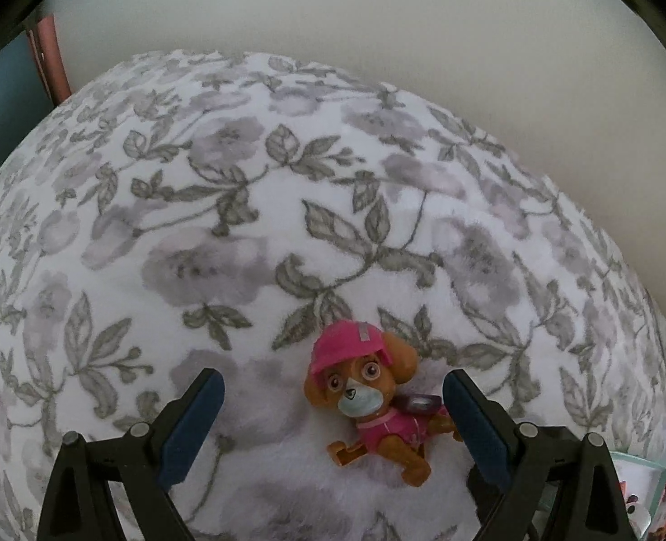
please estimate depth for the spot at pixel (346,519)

approximately 90 mm

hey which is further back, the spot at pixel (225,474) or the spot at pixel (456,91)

the spot at pixel (456,91)

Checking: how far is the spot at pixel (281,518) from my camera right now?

approximately 88 mm

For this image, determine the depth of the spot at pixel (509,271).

approximately 162 mm

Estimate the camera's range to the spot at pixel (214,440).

approximately 102 mm

